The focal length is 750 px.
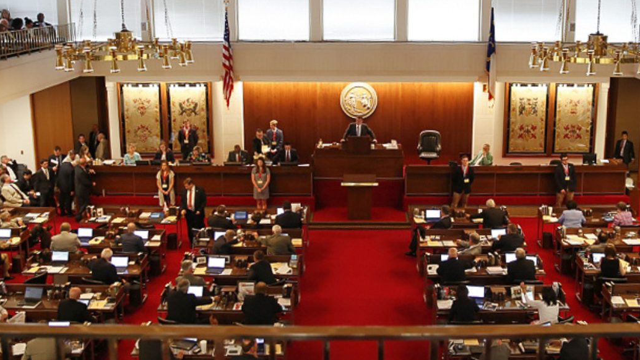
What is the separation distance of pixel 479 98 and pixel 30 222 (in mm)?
12298

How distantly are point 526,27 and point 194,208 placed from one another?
35.3 ft

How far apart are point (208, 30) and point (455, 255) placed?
1167 centimetres

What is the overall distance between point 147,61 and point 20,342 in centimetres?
1283

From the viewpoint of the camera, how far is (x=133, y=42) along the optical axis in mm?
12552

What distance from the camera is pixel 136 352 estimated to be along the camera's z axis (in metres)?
9.21

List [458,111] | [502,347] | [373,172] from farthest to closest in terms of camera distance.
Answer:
[458,111] > [373,172] > [502,347]

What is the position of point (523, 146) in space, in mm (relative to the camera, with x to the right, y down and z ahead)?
(5926, -961, 21622)

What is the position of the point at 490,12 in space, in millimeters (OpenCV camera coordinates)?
(4669, -4600, 20271)

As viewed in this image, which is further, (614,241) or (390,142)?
(390,142)

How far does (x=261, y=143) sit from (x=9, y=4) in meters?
8.36

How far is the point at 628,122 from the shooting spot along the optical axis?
2113 cm

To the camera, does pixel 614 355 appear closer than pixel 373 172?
Yes

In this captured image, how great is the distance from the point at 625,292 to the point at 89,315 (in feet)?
25.2

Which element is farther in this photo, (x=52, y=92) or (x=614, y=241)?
(x=52, y=92)

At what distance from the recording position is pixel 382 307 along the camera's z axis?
1265cm

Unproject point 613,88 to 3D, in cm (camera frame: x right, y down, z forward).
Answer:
(837, -260, 2103)

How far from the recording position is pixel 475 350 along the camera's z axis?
30.4ft

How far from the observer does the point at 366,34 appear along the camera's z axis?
2075 cm

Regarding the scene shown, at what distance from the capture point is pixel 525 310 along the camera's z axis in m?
10.4

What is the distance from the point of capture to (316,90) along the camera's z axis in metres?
21.8

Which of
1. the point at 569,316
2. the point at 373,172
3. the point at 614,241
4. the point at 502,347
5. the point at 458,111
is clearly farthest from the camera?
the point at 458,111

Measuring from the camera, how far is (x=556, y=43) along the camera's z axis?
1350cm
